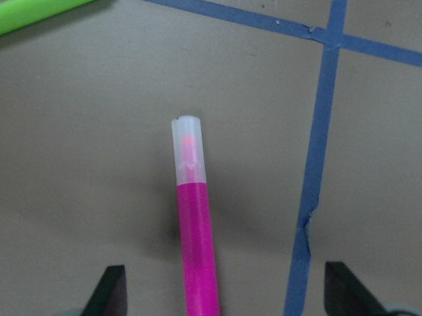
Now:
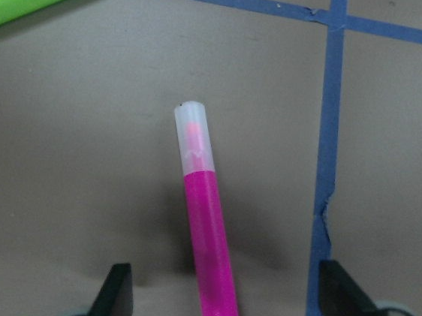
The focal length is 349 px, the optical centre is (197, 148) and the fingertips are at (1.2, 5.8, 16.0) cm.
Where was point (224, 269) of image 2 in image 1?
[209, 274]
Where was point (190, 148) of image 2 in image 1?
[184, 160]
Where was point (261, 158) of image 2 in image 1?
[251, 170]
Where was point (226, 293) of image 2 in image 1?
[209, 294]
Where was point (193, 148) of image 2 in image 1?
[187, 161]
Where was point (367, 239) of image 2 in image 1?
[345, 252]
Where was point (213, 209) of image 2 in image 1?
[202, 219]
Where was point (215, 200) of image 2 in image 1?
[205, 211]
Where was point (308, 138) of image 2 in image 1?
[297, 154]
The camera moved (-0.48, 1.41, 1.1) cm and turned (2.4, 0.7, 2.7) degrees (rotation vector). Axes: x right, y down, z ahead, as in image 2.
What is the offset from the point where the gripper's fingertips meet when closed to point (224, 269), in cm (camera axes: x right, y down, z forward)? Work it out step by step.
Match in image 1: (209, 274)
Lens distortion: small
Without the rotation = (209, 274) rotated by (-2.4, -0.7, -2.7) degrees = (211, 290)
Disparity in y = 290 - 269 = 21 px
Pixels from centre = 290 - 148 = 142 px
Depth = (focal length * move down - pixels from centre * move ahead) / disparity = (349 * 1.41 - 142 * 1.1) / 21 = (492.09 - 156.2) / 21 = 335.89 / 21 = 16.0 cm
Right of the camera = (x - centre x) * depth / focal length = (224 - 197) * 16.0 / 349 = 1.2 cm
Down from the camera = (y - centre y) * depth / focal length = (269 - 148) * 16.0 / 349 = 5.5 cm
From the fingertips = (right, down, depth) - fingertips = (1.2, 5.5, 16.0) - (1.2, 5.8, 16.0) = (0.0, -0.3, 0.0) cm
If I closed now, would that point be between the fingertips? yes
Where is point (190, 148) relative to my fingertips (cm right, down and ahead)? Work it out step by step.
Match in image 1: (184, 160)
Lens distortion: small
Without the rotation = (184, 160) rotated by (-2.4, -0.7, -2.7) degrees = (181, 175)
Disparity in y = 175 - 148 = 27 px
Pixels from centre = 175 - 148 = 27 px
Depth = (focal length * move down - pixels from centre * move ahead) / disparity = (349 * 1.41 - 27 * 1.1) / 27 = (492.09 - 29.7) / 27 = 462.39 / 27 = 17.1 cm
Right of the camera = (x - centre x) * depth / focal length = (190 - 197) * 17.1 / 349 = -0.3 cm
Down from the camera = (y - centre y) * depth / focal length = (148 - 148) * 17.1 / 349 = 0.0 cm
From the fingertips = (right, down, depth) - fingertips = (-0.3, 0.0, 17.1) - (1.2, 5.8, 16.0) = (-1.5, -5.8, 1.1) cm
If I closed now, would that point be between the fingertips? no
